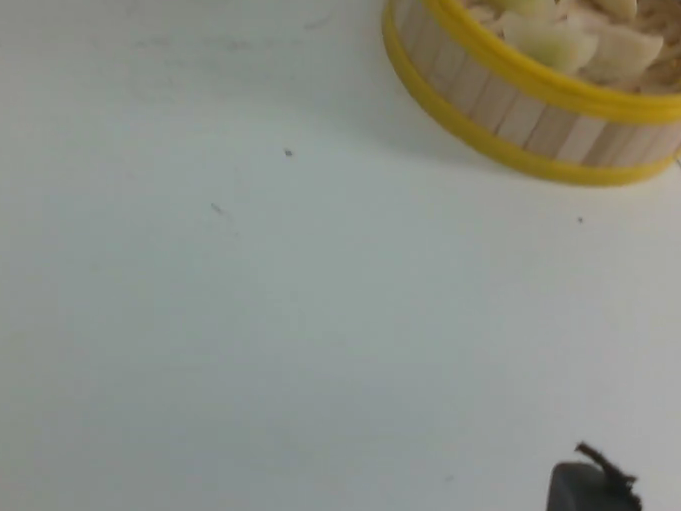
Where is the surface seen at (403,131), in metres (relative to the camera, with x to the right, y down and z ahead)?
(0.038, -0.075, 0.551)

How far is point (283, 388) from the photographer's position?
42.0 cm

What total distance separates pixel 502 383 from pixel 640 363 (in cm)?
8.6

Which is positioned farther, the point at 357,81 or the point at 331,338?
the point at 357,81

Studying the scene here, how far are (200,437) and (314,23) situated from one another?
0.305 m

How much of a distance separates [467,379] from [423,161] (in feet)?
0.486

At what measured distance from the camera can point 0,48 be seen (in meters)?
0.502

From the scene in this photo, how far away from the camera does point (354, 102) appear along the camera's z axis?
0.555m

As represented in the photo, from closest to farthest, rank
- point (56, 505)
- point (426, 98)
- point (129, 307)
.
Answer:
point (56, 505) → point (129, 307) → point (426, 98)

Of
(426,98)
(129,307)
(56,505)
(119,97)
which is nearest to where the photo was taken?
(56,505)

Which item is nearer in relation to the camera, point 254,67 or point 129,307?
point 129,307

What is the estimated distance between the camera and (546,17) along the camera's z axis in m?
0.591

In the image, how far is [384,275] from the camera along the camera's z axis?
478 millimetres

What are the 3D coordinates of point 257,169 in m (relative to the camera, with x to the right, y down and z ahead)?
(-0.046, -0.048, 0.500)

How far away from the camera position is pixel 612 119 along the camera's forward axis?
52.8 centimetres

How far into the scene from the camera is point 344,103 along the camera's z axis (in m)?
0.551

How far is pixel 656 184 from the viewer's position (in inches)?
23.06

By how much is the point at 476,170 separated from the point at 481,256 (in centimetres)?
6.7

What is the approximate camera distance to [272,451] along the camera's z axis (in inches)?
15.66

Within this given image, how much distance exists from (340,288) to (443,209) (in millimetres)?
91

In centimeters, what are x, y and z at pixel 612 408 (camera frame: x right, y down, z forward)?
(13.9, 7.8, 46.5)

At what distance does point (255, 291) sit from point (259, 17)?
0.213 meters
